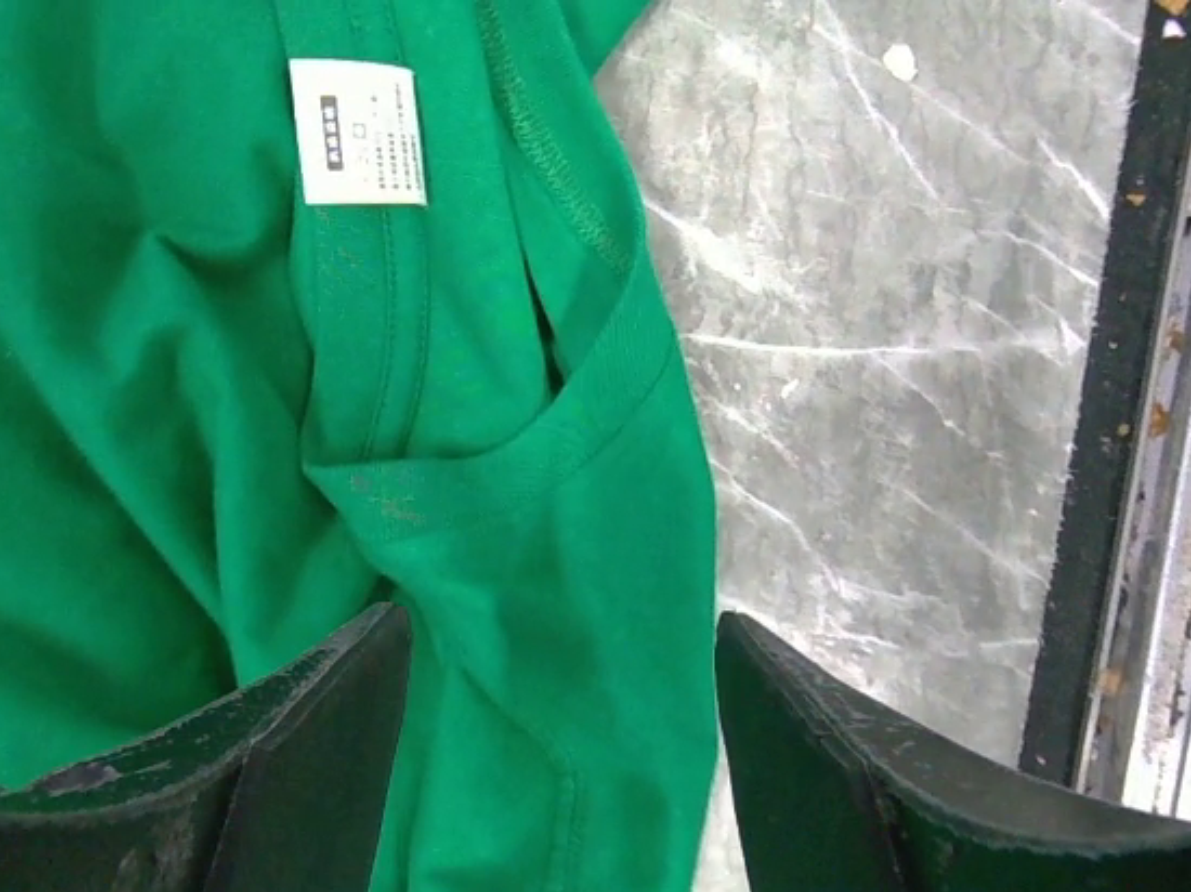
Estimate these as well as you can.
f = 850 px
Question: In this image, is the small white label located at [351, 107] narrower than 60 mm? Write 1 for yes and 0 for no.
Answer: 1

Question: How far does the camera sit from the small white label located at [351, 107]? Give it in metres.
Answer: Approximately 0.191 m.

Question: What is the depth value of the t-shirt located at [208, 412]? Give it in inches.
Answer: Approximately 7.4 in.

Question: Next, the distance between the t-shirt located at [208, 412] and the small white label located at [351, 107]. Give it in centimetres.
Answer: Somewhere around 7.6 cm.

